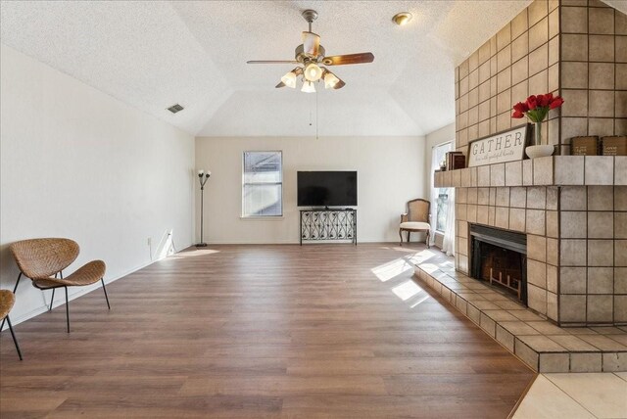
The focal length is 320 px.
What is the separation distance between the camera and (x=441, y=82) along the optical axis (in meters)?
4.83

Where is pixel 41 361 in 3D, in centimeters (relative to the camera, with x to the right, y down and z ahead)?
(-182, 102, 215)

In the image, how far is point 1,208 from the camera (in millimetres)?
2666

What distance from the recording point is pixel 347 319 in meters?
2.85

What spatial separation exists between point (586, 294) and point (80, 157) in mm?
4938

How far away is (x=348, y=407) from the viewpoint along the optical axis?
1.68m

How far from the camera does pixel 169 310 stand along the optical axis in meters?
3.11

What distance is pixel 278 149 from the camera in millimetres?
7379

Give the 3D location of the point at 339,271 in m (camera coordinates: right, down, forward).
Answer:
(0.38, 0.90, 4.65)

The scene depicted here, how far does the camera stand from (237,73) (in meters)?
5.13

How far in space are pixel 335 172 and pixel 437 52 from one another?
351 centimetres

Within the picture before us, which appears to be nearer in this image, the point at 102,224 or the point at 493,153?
the point at 493,153

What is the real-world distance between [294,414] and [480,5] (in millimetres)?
3654

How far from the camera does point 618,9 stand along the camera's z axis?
2.37 m

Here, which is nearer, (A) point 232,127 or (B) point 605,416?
(B) point 605,416

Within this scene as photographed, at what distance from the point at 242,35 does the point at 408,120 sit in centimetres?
425

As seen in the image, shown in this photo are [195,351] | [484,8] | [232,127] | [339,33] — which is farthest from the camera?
[232,127]

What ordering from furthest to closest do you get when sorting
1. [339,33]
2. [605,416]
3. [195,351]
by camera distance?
[339,33]
[195,351]
[605,416]

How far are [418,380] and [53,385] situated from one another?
2.16m

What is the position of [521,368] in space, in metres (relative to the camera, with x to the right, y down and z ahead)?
(1.33, 1.01, 2.04)

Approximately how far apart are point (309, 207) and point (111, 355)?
5.34 metres

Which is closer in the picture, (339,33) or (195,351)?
(195,351)

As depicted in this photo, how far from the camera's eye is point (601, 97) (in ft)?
7.86
